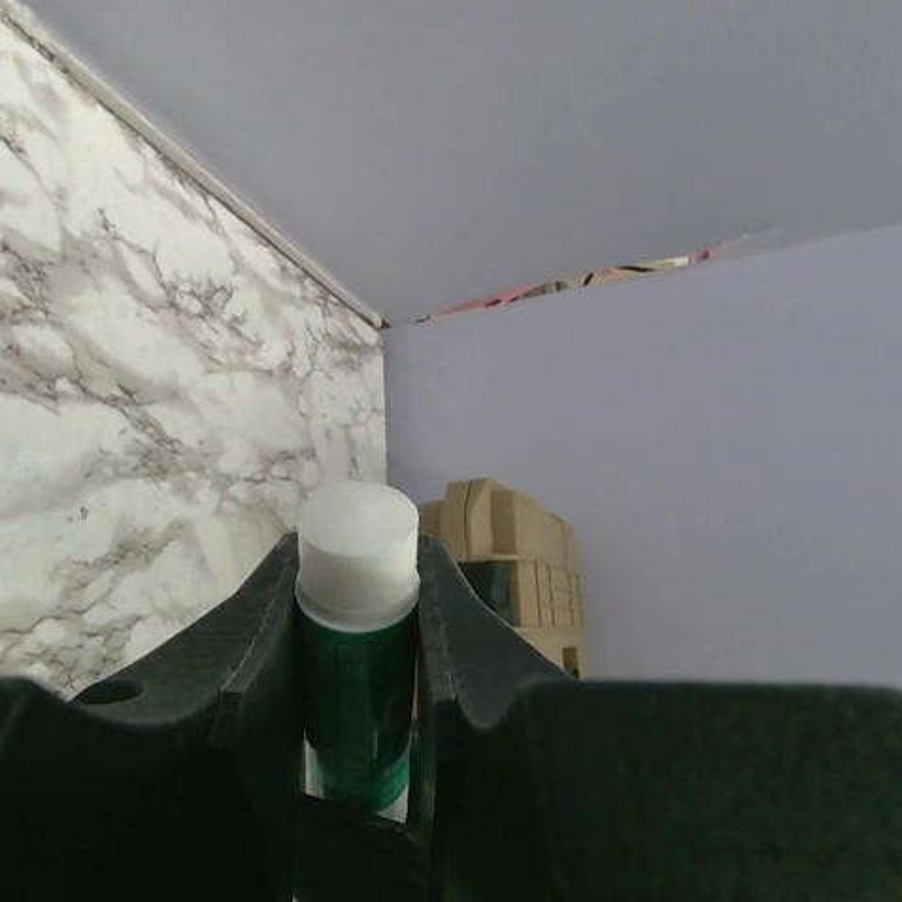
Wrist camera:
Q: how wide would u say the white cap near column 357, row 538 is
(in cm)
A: 1.7 centimeters.
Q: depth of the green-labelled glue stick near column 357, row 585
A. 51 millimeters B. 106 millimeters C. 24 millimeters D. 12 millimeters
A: B.
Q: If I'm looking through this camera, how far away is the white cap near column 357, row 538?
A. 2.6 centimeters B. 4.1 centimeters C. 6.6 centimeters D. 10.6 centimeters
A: D.
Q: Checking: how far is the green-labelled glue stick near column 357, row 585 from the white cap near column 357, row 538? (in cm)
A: 0.7 centimeters.
